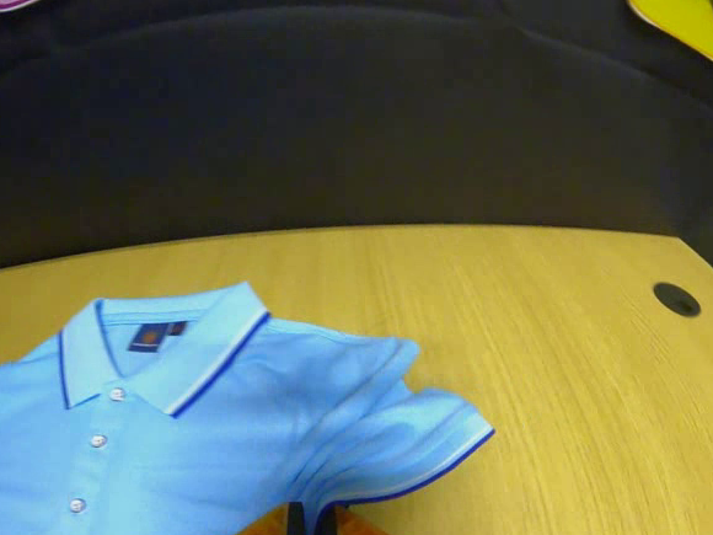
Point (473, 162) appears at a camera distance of 13.5 inches.
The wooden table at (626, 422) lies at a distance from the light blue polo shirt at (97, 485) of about 12.5 inches.
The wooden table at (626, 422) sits 7.4 inches from the camera.
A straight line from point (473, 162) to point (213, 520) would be 14.3 inches long.
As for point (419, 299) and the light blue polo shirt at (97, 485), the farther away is point (419, 299).
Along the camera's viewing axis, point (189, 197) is 13.6 inches out.
